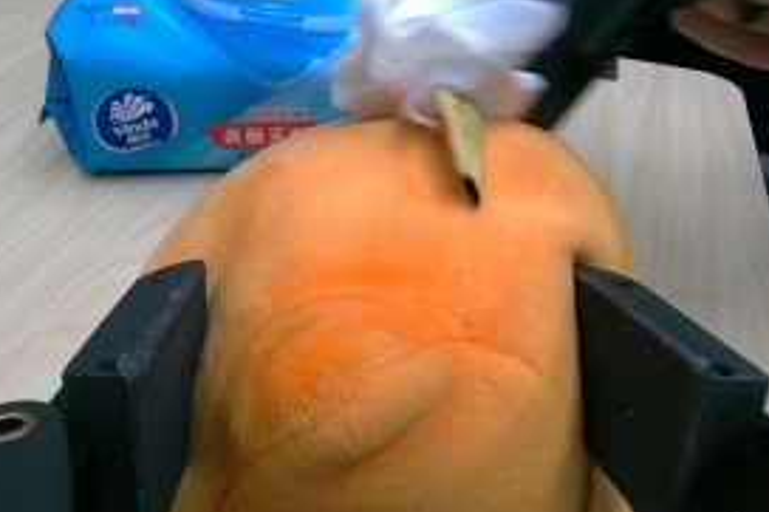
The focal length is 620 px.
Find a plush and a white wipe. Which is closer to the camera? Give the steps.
Plush: pixel (391, 482), depth ≈ 7.4 cm
White wipe: pixel (453, 26), depth ≈ 9.8 cm
Compare the depths: 7.4 < 9.8
Answer: plush
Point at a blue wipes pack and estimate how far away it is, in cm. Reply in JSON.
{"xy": [196, 41], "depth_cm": 25.6}
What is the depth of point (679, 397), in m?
0.07
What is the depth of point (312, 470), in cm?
7.5
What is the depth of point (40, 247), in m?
0.25
